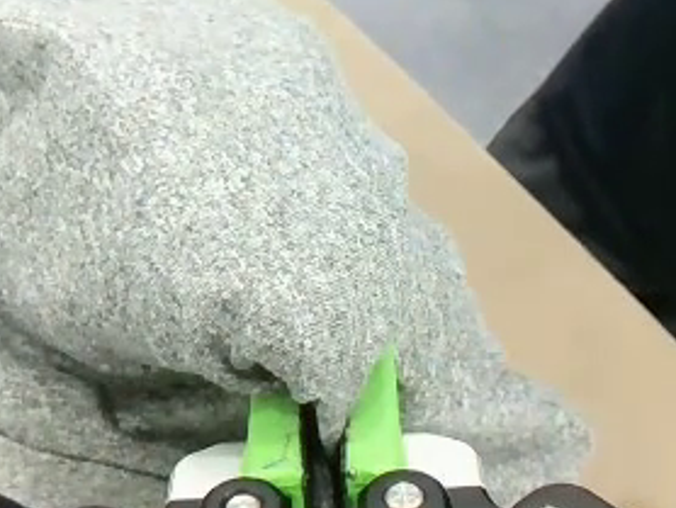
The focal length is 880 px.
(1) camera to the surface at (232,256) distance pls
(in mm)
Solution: 124
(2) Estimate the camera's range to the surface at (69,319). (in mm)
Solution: 133
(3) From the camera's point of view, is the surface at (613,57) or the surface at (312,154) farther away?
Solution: surface at (613,57)
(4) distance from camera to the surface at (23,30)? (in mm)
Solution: 137
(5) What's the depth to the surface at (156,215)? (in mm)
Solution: 126
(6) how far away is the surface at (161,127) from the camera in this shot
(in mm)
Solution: 131
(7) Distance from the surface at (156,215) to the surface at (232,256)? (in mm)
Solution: 13
